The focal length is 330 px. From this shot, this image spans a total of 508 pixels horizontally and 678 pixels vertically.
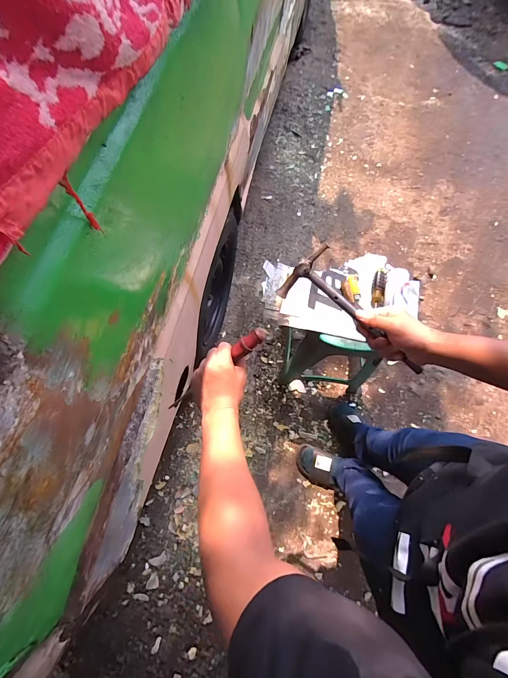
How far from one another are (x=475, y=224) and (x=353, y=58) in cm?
119.9

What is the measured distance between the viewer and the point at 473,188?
1.620 m

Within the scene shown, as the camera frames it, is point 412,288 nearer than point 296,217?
Yes

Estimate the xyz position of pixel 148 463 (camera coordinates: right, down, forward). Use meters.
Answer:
(-0.397, 0.465, 1.223)

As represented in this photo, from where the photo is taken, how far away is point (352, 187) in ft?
5.350

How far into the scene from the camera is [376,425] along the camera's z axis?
1.315 meters

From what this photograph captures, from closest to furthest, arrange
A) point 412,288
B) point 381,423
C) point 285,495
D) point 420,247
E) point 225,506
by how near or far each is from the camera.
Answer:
point 225,506
point 412,288
point 285,495
point 381,423
point 420,247

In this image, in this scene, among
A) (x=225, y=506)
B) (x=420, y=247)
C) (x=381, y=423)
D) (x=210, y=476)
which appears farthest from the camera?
(x=420, y=247)

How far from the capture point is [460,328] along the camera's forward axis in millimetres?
1438

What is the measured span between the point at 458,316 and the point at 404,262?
13.36 inches

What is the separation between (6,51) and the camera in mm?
195

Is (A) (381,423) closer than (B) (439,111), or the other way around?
(A) (381,423)

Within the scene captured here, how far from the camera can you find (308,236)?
1541 mm

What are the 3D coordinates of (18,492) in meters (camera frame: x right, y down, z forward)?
(-0.197, 0.129, 0.273)

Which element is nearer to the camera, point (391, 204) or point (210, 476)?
point (210, 476)

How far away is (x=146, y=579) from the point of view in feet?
3.579

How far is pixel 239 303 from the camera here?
4.741 feet

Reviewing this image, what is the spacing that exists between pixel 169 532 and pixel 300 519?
466 mm

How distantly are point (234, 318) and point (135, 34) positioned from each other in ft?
3.803

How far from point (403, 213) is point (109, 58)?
5.291ft

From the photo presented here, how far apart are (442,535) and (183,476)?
0.997 metres

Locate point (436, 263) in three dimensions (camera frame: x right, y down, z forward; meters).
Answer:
(0.845, -0.350, 1.508)

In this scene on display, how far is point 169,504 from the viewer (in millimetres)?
1177
